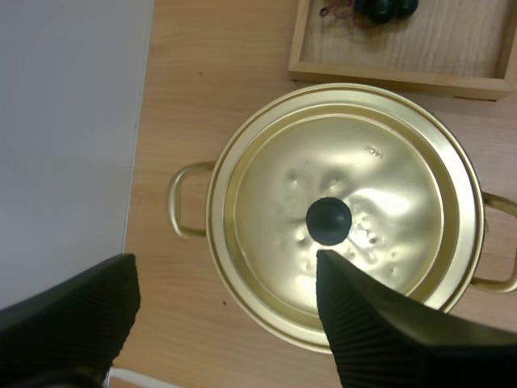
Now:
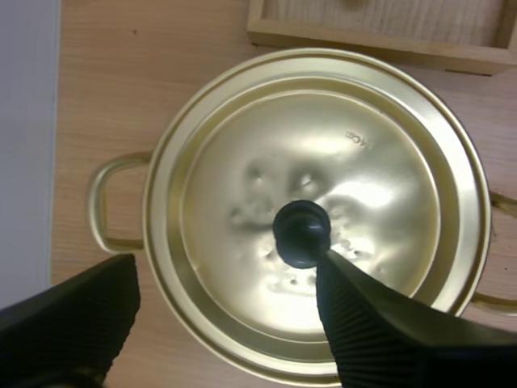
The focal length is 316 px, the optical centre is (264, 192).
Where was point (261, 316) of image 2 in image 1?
[293, 294]
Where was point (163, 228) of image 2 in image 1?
[221, 219]
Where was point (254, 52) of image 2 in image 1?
[293, 86]
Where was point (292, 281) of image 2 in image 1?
hidden
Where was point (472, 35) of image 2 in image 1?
[476, 68]
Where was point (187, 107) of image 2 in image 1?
[242, 127]
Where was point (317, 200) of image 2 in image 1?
[341, 198]
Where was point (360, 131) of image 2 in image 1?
[376, 144]
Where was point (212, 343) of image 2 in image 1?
[255, 314]
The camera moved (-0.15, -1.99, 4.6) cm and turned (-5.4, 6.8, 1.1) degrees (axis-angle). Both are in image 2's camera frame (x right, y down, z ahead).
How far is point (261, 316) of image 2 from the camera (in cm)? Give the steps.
Same point in image 1: (293, 294)
Lens distortion: small
Without the rotation = (293, 294) rotated by (5.4, -6.8, -1.1) degrees = (257, 261)
Shift in y = 261 - 316 = -55 px
Pixels from centre = 261 - 192 = 69 px
Depth = (focal length * move down - pixels from centre * move ahead) / shift = (316 * (-1.99) - 69 * 4.6) / (-55) = (-628.84 - 317.4) / (-55) = -946.24 / (-55) = 17.2 cm
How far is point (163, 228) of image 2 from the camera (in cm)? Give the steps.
Same point in image 1: (221, 219)
Lens distortion: small
Without the rotation = (221, 219) rotated by (5.4, -6.8, -1.1) degrees = (182, 191)
Shift in y = 191 - 228 = -37 px
Pixels from centre = 191 - 192 = -1 px
Depth = (focal length * move down - pixels from centre * move ahead) / shift = (316 * (-1.99) - (-1) * 4.6) / (-37) = (-628.84 - (-4.6)) / (-37) = -624.24 / (-37) = 16.9 cm
